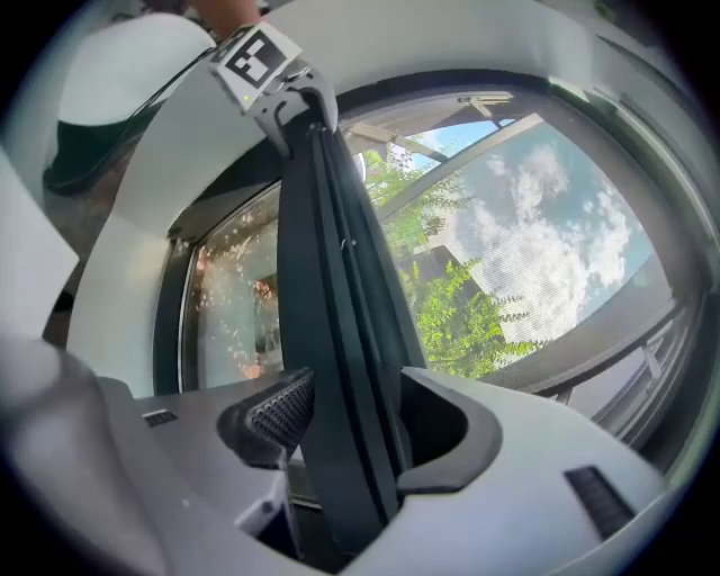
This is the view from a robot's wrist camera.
**Question:** Is the bar @ (338, 281) or the spot at (260, 160) the nearer one?
**Answer:** That's the bar @ (338, 281).

**Question:** The spot at (341, 161) and the spot at (406, 135): which one is nearer to the camera?
**Answer:** Looks like the spot at (341, 161).

**Question:** Check whether the distance from the camera to the spot at (414, 392) is below 70 mm. True or false?
**Answer:** False

**Question:** Give the depth of the spot at (359, 296) relative to the camera.
**Answer:** 148 mm.

**Question:** Compute the depth of the spot at (198, 289) in camera coordinates.
**Answer:** It's roughly 506 mm from the lens.

**Question:** Is the spot at (370, 351) out past 67 mm from the camera? True or false?
**Answer:** True

**Question:** what's the real distance the spot at (414, 392) to the bar @ (338, 281)
**Answer:** ~106 mm

